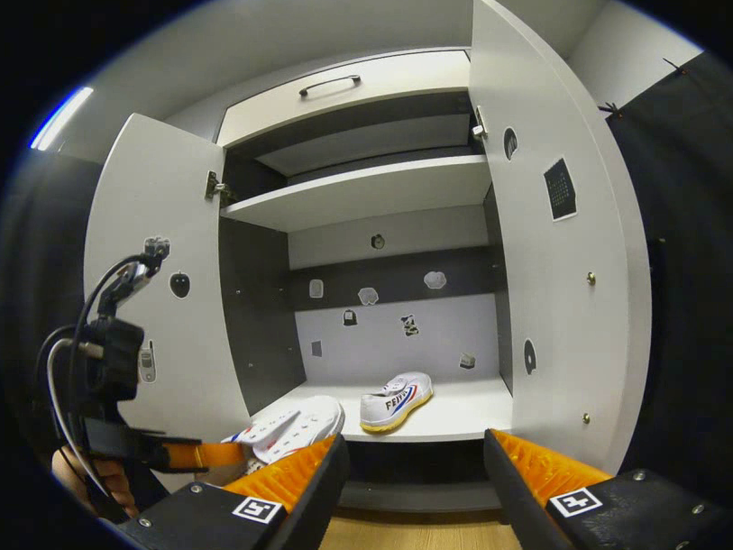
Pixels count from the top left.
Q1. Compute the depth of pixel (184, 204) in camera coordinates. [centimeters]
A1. 39.6

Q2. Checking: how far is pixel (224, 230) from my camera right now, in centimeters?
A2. 50.5

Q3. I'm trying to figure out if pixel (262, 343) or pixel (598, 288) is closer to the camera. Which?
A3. pixel (598, 288)

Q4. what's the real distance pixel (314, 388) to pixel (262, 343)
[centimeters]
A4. 19.7

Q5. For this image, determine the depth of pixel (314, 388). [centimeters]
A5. 66.2

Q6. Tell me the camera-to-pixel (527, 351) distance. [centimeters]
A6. 26.1

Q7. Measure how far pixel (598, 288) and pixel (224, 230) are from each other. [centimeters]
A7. 56.7

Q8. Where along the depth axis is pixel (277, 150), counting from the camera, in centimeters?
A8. 54.8

